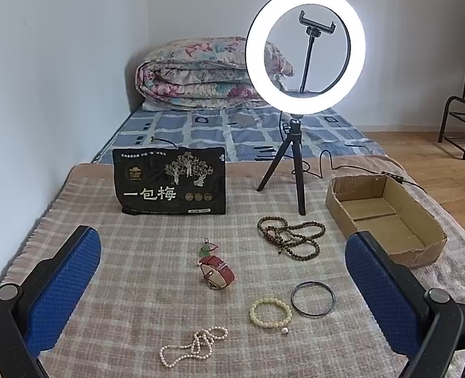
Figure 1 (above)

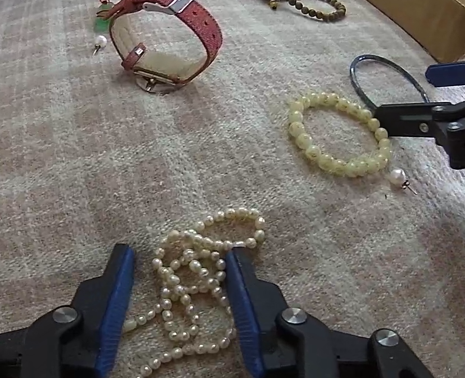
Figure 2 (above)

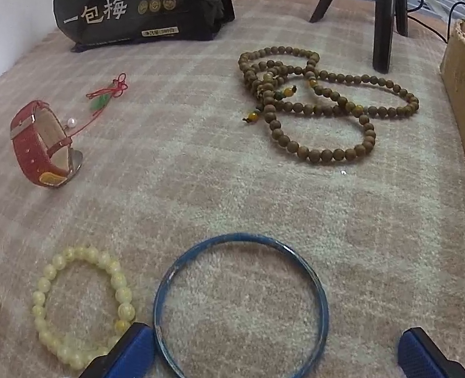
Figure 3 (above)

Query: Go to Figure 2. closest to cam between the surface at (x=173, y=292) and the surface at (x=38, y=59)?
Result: The surface at (x=173, y=292).
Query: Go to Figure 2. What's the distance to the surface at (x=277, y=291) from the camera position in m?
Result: ~0.095 m.
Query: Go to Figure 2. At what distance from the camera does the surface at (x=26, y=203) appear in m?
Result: ~0.117 m.
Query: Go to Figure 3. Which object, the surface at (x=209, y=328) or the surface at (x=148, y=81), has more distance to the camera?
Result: The surface at (x=148, y=81).
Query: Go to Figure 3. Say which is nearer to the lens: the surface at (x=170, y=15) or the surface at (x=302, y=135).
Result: The surface at (x=302, y=135).
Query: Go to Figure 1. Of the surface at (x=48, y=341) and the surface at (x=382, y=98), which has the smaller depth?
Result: The surface at (x=48, y=341).
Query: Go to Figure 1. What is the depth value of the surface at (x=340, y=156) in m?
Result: ~0.886 m.
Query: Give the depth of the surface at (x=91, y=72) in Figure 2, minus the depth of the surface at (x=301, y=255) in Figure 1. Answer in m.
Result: -0.368 m.
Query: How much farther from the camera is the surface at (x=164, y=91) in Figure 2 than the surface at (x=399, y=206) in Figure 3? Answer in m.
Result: 0.034 m.
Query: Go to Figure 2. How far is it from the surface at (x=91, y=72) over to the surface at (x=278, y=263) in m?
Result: ~0.144 m.
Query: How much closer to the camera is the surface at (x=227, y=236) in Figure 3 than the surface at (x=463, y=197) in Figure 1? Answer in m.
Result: 1.090 m.
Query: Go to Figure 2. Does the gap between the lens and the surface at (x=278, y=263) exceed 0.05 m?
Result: Yes.
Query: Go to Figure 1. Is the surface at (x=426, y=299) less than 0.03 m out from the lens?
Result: No.
